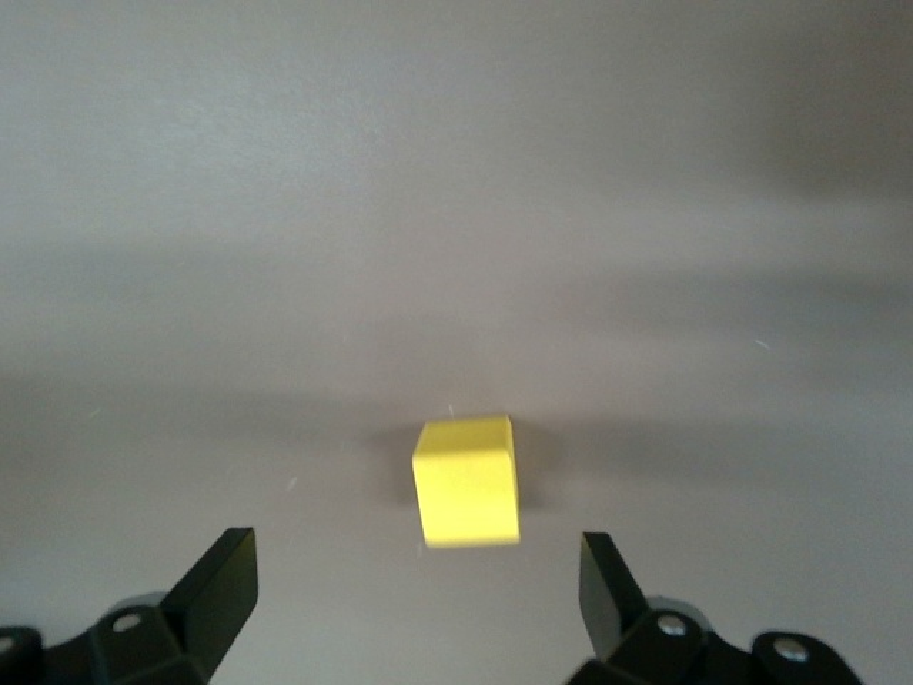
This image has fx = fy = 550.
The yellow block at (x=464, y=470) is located 115 mm from the end effector's fingertips.
